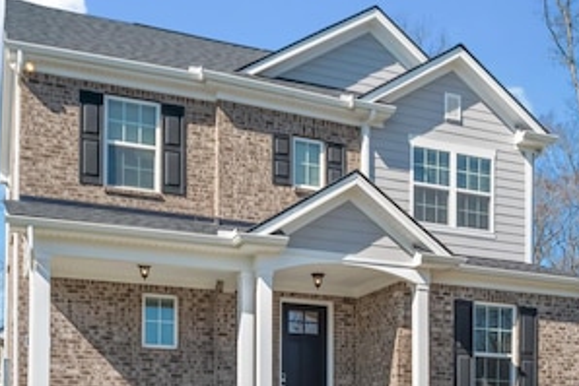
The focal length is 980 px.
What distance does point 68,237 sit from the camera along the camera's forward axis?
13708 millimetres

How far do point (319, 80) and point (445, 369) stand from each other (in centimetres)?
550

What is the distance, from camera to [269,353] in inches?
561

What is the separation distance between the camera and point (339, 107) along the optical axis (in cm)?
1674

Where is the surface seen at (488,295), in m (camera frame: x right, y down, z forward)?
(3.43, 1.77, 16.65)

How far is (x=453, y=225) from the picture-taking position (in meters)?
17.5

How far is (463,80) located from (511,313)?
4.45 metres

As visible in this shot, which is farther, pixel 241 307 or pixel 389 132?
pixel 389 132

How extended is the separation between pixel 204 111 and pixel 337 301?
395cm

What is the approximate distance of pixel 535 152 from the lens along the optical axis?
1851cm

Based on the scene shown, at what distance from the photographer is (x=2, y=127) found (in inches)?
753

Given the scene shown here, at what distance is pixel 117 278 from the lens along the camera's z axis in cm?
1531

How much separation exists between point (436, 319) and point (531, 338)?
6.33 ft

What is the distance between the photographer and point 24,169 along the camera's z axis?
48.8 feet

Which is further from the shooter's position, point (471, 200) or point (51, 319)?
point (471, 200)

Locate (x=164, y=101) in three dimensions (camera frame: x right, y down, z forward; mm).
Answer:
(-1946, -1424, 15922)

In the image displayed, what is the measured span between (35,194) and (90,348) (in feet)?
7.86

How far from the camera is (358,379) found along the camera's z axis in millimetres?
16756

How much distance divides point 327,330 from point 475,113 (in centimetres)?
496

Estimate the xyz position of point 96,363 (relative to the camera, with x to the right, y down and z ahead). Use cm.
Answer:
(-286, 256, 1492)
